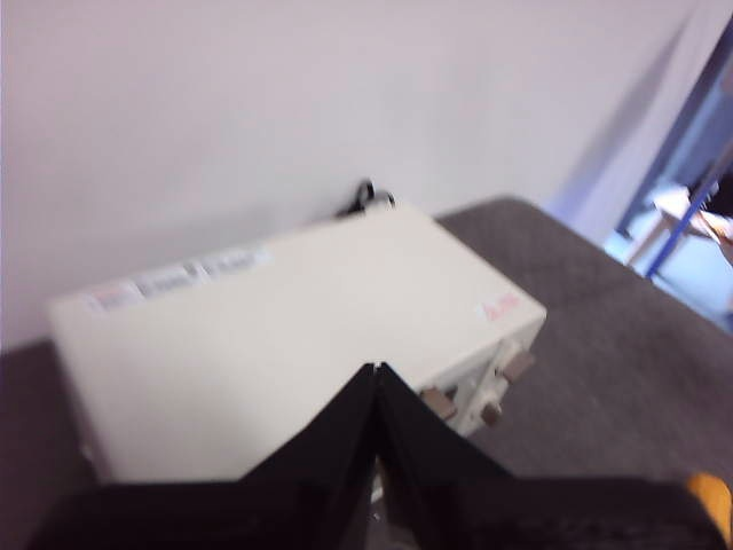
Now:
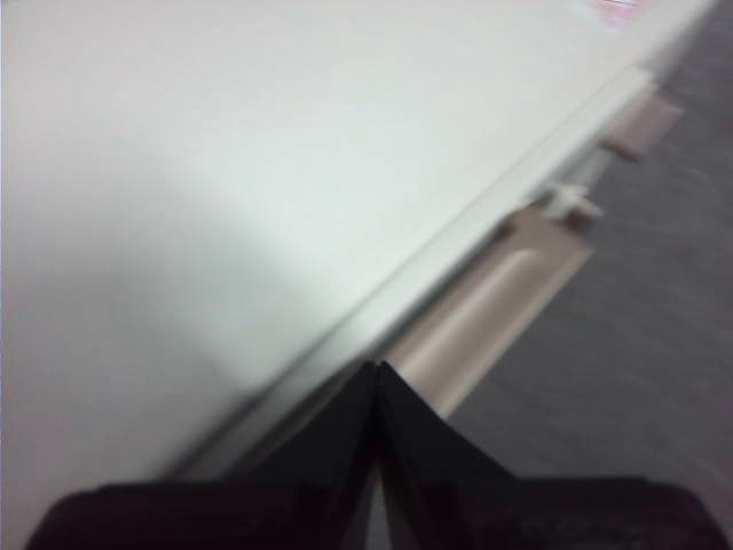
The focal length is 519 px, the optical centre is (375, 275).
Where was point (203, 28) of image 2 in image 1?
[325, 311]
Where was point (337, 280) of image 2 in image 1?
hidden
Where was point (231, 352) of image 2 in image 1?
hidden
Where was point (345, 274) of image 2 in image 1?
hidden
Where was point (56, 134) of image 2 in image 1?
[266, 345]
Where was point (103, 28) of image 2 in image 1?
[287, 305]
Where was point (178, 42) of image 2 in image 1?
[314, 316]
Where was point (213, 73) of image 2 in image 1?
[326, 330]
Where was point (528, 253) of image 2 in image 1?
hidden
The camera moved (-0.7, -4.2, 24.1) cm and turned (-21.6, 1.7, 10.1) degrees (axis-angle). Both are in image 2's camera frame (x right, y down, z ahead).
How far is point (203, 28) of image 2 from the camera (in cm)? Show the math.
In image 1: (325, 311)
Lens distortion: small
With the camera's turn undone = (325, 311) rotated by (21.6, -1.7, -10.1) degrees = (296, 121)
Parallax in x = 296 − 203 = 93 px
Pixels from centre = 296 − 375 = -79 px
Depth = (focal length × move right − pixels from centre × move ahead) / parallax = (519 × (-0.7) − (-79) × 24.1) / 93 = (-363.3 − (-1903.9)) / 93 = 1540.6 / 93 = 16.6 cm
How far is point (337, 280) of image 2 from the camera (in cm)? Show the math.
In image 1: hidden, so can't triangulate
Estimated depth ≈ 14.1 cm
